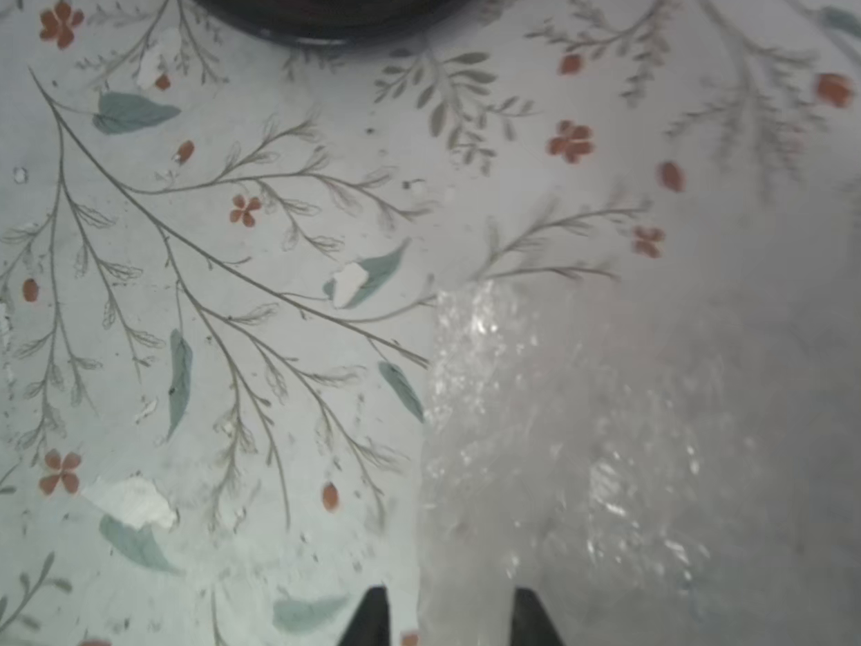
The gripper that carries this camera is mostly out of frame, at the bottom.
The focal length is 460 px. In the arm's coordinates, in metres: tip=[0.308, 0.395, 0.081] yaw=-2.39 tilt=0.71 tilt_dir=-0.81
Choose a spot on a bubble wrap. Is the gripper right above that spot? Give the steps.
Bubble wrap: at (798, 508)
Where the gripper would land: (454, 567)
Offset right in the picture ≈ 0.115 m
Offset up in the picture ≈ 0.019 m
Picture right, in the arm's axes = (cos(yaw), sin(yaw)) = (cos(-2.39), sin(-2.39)) = (-0.731, -0.683)
Picture up, in the arm's axes = (-sin(yaw), cos(yaw)) = (0.683, -0.731)
Move = offset right × picture right + offset up × picture up = 0.115 × (-0.731, -0.683) + 0.019 × (0.683, -0.731) = (-0.071, -0.092) m
Goal = tip + move = (0.308, 0.395) + (-0.071, -0.092) = (0.237, 0.303) m
Length of the move = √((-0.071)² + (-0.092)²) = 0.116 m
Lined up (within 0.02 m)? 0.116 ≥ 0.02, so no
